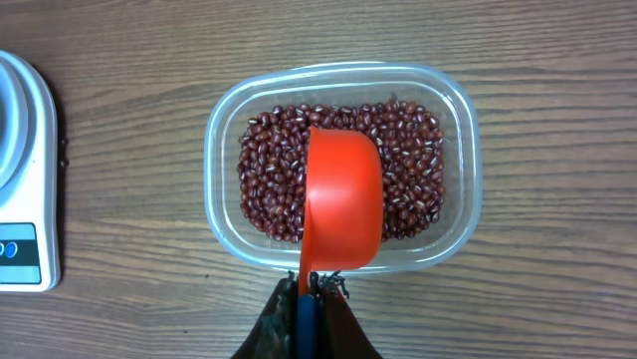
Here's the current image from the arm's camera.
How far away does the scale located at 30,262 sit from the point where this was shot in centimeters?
Its depth is about 28 cm.

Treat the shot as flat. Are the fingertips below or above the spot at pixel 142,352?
The fingertips appear above the spot at pixel 142,352 in the shot.

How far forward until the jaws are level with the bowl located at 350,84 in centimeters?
13 cm forward.

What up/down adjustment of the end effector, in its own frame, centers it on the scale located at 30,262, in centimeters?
It's 11 cm down in the gripper's frame.

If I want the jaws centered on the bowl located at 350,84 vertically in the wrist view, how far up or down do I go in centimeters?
I'd say 4 cm up.

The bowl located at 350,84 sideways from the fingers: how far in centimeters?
My estimate is 2 cm right.

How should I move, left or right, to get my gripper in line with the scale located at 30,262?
I'd say left.

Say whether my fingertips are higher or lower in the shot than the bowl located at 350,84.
In the shot, the fingertips appear lower than the bowl located at 350,84.

